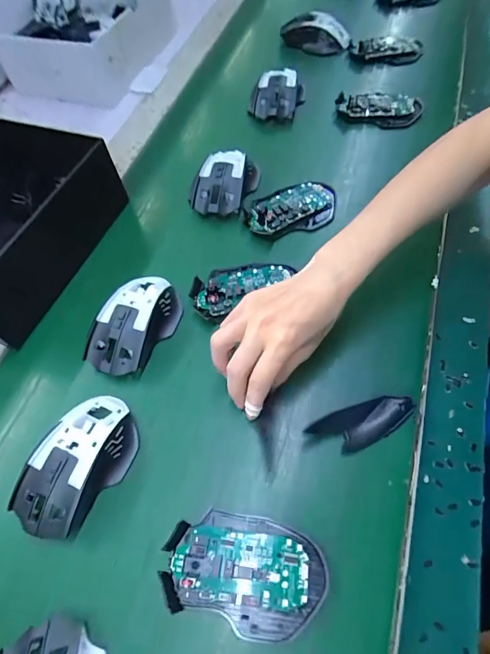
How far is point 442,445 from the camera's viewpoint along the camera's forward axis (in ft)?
1.066

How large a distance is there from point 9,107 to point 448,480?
780 mm

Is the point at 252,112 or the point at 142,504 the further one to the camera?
the point at 252,112

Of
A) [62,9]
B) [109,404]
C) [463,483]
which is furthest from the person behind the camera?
[62,9]

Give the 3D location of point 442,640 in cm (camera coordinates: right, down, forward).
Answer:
(13.3, 21.1, 26.5)

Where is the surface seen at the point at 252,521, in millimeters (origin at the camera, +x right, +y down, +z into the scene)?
(6, 150, 305)

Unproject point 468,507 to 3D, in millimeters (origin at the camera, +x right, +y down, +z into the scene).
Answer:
(172, 138, 302)

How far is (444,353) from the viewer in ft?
1.197

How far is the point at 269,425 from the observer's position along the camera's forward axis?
340 mm

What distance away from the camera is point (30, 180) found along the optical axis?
1.610ft

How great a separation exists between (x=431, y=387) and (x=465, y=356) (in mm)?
47

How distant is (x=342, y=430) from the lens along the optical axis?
1.082ft

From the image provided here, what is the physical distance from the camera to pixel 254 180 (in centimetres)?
49.1

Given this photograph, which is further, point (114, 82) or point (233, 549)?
point (114, 82)

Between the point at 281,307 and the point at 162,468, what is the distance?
0.169 m

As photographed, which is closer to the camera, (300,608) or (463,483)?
(300,608)

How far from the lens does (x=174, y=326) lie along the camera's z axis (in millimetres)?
396

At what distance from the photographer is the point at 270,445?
336 mm

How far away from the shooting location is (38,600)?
375 millimetres

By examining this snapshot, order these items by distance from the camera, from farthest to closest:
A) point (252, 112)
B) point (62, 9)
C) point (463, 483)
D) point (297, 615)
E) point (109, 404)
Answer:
point (62, 9) > point (252, 112) > point (109, 404) > point (463, 483) > point (297, 615)

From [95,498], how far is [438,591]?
266mm

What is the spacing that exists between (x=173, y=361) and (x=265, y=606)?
0.705ft

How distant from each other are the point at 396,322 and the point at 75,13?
0.718 metres
